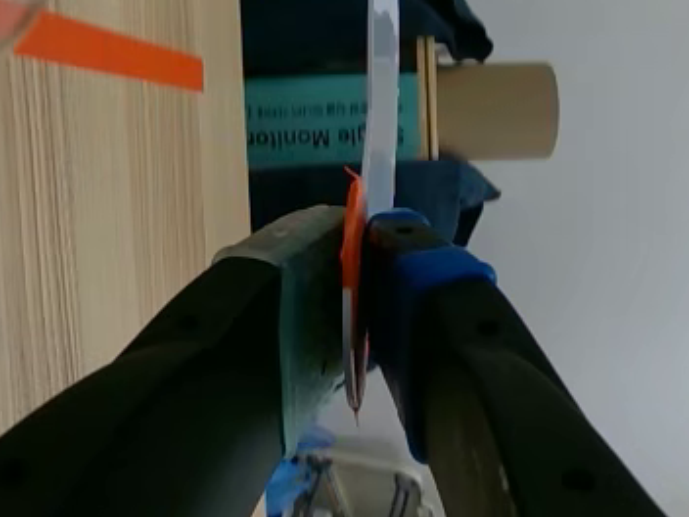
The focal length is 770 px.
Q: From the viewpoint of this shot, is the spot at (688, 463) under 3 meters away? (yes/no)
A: yes
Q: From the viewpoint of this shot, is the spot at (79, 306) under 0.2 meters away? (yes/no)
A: no
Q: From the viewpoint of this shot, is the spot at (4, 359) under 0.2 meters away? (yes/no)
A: no
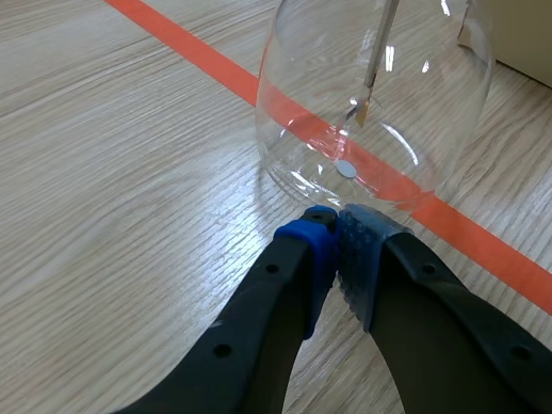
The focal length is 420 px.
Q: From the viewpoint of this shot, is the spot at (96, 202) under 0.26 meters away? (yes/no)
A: yes
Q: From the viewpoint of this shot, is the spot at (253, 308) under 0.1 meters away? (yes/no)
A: yes
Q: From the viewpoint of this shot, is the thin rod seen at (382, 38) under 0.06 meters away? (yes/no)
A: no
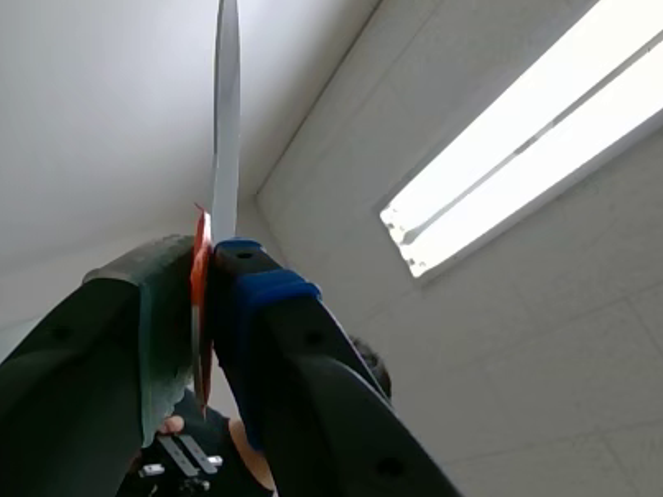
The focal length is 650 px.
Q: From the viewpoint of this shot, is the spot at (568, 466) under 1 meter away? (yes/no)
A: no
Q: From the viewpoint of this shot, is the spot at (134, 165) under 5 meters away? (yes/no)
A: yes
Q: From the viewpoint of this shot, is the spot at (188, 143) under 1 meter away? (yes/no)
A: no
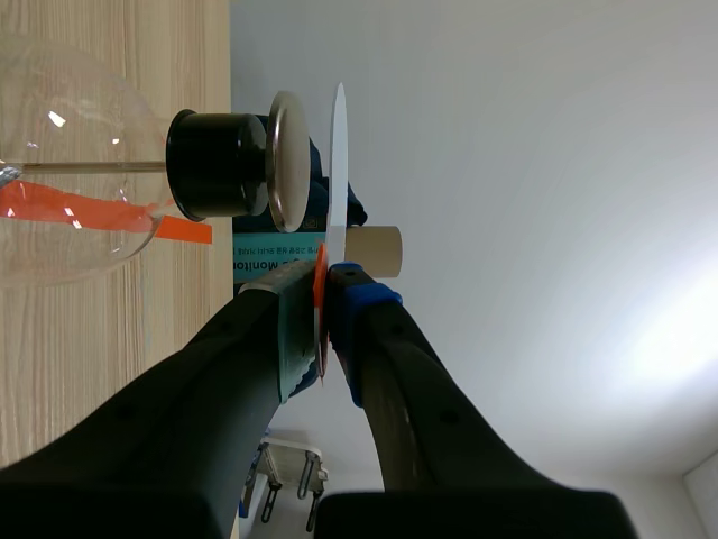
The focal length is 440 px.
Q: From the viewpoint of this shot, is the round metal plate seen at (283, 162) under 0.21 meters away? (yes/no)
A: yes
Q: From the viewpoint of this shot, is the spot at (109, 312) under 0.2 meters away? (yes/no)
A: no
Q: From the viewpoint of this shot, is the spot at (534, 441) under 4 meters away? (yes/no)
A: yes
